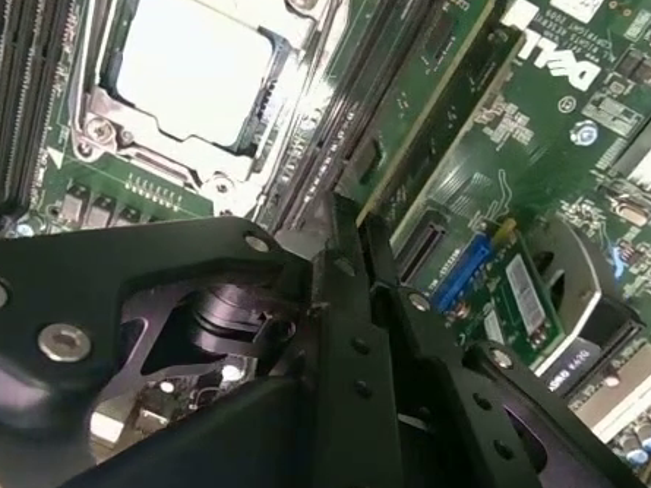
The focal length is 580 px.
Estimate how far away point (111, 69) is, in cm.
18.9
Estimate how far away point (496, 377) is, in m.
0.12
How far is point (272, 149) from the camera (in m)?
0.20
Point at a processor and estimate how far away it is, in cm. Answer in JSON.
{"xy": [198, 67], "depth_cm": 18.2}
